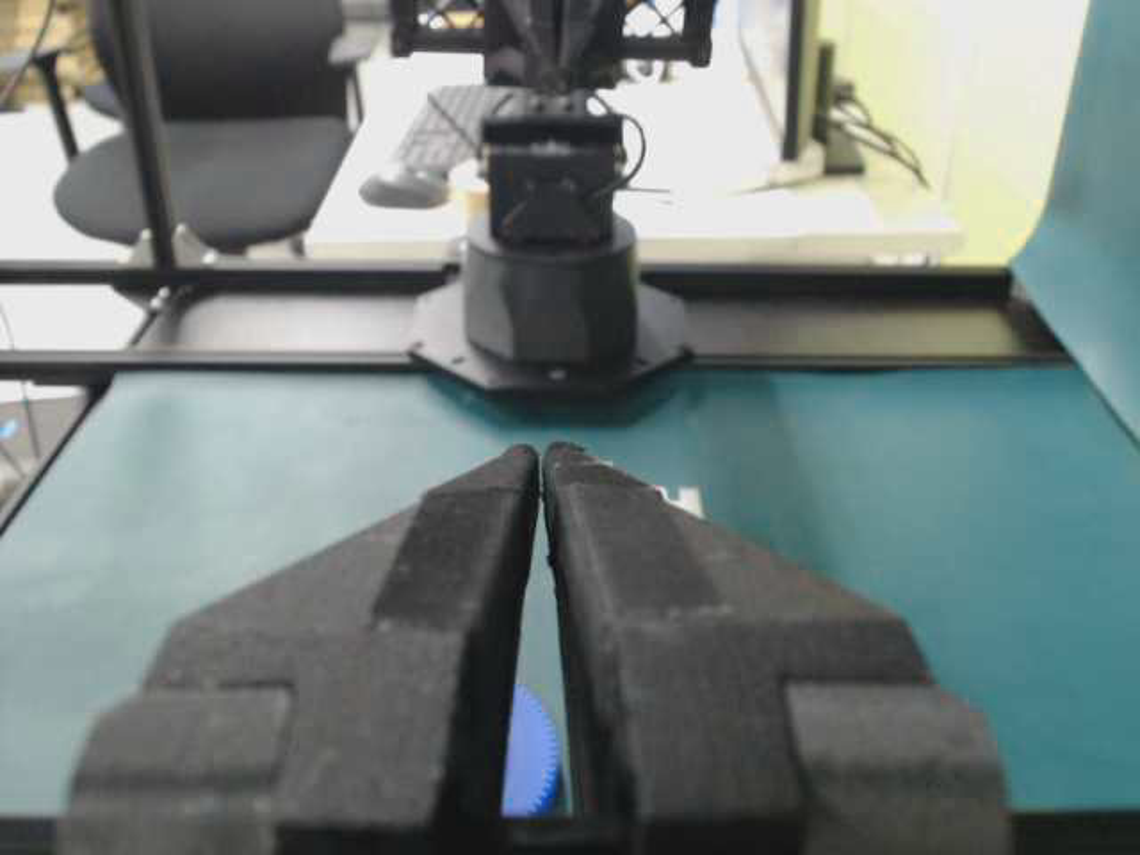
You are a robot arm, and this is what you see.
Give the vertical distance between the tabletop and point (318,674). Around 33.2 cm
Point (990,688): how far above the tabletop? Around 0.0 cm
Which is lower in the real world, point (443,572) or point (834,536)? Point (834,536)
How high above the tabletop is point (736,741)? Around 33.2 cm
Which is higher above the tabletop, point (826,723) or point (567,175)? Point (826,723)
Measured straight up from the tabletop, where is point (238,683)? Around 33.2 cm
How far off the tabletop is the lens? Around 37.9 cm
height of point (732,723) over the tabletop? Around 33.2 cm
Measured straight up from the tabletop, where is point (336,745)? Around 33.2 cm
